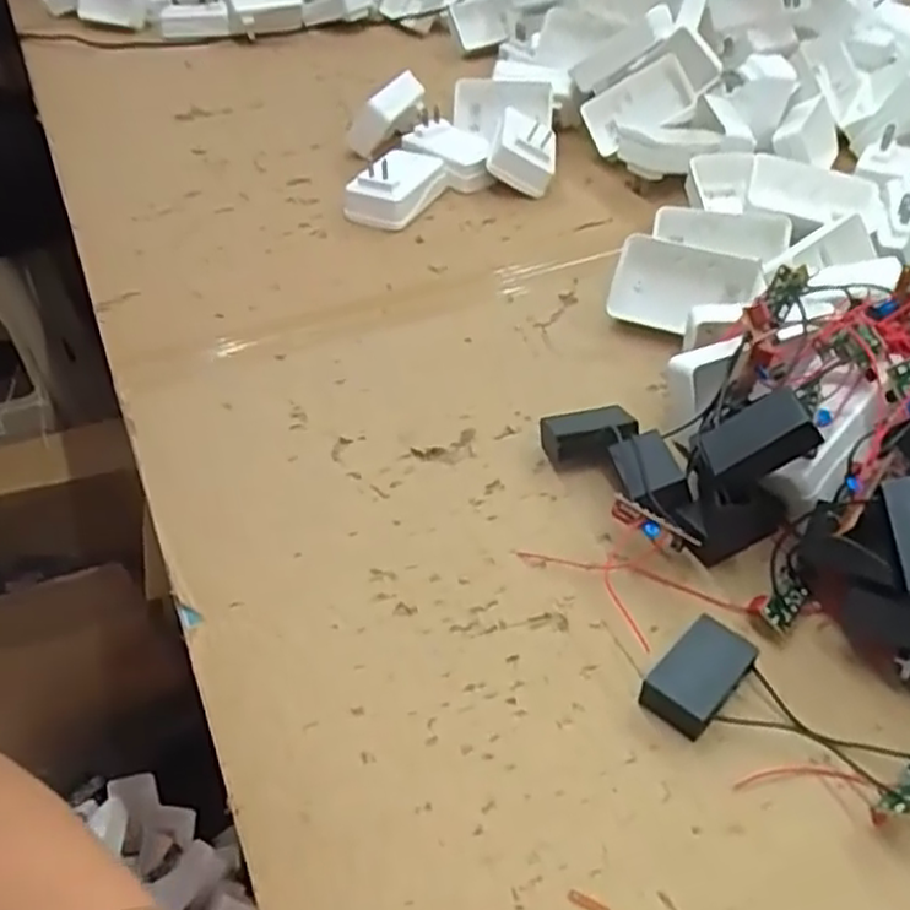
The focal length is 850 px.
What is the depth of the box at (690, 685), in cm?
36.5
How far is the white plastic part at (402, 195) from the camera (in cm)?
69.7
